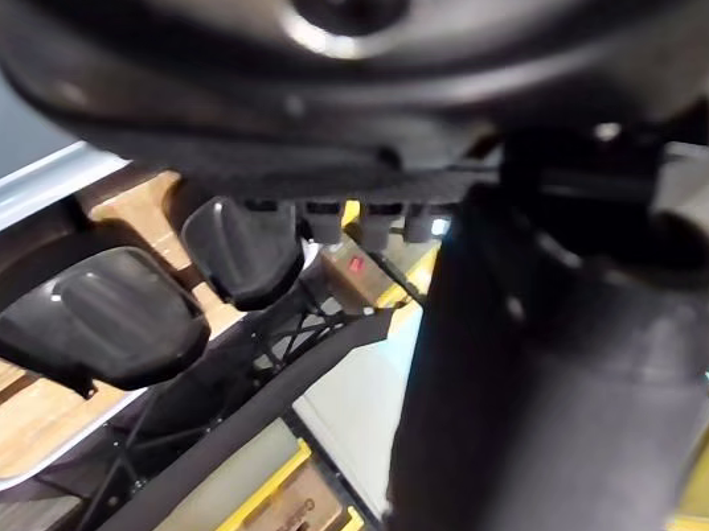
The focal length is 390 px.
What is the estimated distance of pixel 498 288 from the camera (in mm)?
51

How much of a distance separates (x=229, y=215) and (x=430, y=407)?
379mm

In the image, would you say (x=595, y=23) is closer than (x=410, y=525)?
Yes

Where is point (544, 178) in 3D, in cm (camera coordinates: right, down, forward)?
(2.4, -1.1, 5.1)

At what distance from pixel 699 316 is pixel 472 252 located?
2.5 centimetres

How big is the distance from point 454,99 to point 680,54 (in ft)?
0.085

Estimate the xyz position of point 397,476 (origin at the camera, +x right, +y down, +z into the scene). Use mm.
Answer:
(8, 40, 74)

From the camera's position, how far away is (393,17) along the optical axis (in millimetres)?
45

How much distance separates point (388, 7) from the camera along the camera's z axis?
0.145 feet

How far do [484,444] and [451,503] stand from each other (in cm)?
1.3

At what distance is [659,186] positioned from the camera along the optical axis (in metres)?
0.048

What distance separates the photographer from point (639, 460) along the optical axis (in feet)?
0.159

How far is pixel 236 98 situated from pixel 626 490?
6.9cm

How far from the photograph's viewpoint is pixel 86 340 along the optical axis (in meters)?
0.358

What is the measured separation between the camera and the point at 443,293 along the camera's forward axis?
0.197 feet

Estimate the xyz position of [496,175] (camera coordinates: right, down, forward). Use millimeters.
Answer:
(21, -13, 58)

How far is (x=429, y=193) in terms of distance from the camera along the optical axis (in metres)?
0.069

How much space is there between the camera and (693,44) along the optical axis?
44 mm

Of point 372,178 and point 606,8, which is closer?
point 606,8

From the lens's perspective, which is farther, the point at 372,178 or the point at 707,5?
the point at 372,178
